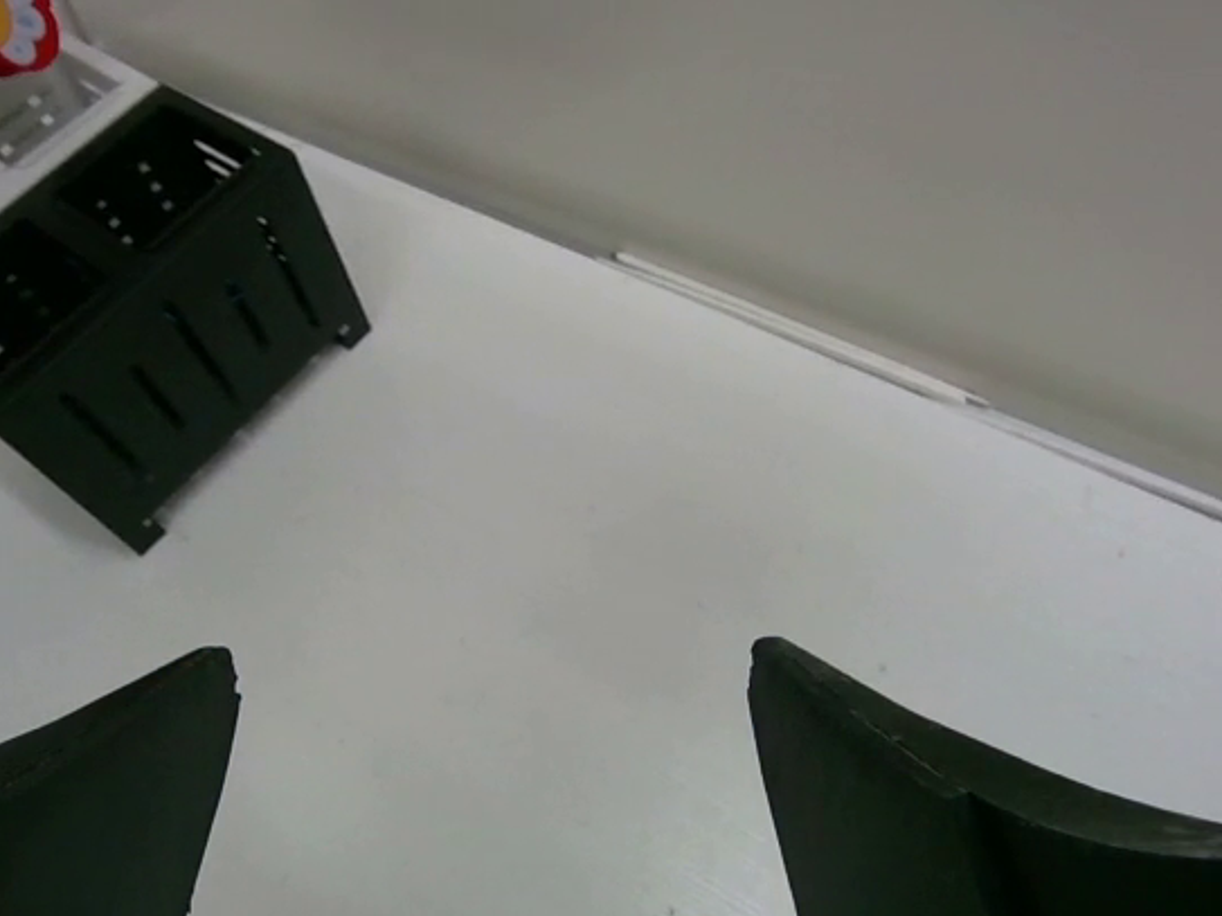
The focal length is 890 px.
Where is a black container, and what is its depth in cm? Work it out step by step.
Location: (160, 286)
Endpoints: (6, 439), (292, 156)
Size in the image = √((292 - 6)² + (439 - 156)²) = 402 px
True size ≈ 18.4 cm
Distance = focal length × true size / size in the image = 890 × 18.4 / 402 = 40.7 cm
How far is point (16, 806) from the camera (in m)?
0.085
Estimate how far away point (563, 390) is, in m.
0.496
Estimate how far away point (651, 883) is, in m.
0.375
